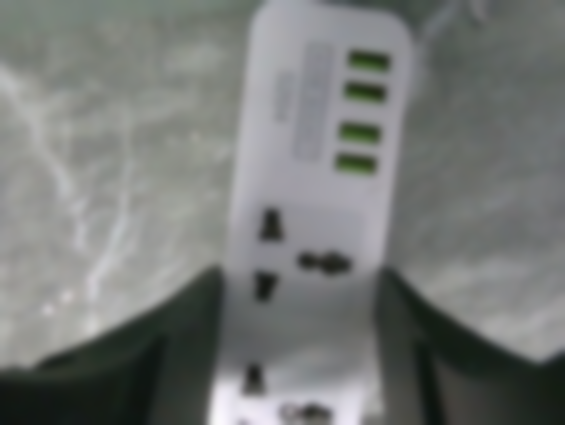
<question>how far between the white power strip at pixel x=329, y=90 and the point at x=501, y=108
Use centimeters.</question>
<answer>7.4</answer>
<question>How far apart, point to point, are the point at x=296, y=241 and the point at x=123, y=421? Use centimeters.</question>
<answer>7.5</answer>
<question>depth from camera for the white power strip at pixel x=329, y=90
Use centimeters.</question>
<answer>13.4</answer>
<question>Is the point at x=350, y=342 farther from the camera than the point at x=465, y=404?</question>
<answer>yes</answer>
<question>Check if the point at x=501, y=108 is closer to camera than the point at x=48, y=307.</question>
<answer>yes</answer>
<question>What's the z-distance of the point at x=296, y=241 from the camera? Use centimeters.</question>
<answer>13.8</answer>
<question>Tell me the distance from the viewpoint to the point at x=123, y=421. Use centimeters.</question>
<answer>7.4</answer>
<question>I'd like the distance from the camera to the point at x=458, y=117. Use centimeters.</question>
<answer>16.4</answer>
